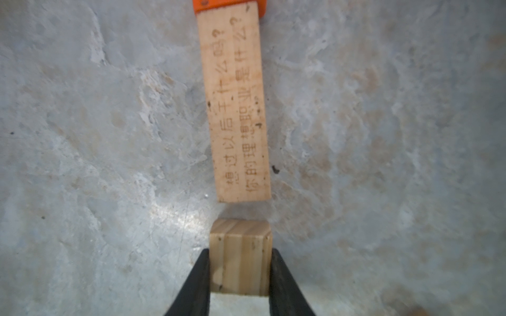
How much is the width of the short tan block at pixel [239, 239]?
1.1 inches
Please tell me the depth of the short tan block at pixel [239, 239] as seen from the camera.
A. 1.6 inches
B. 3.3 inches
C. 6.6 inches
B
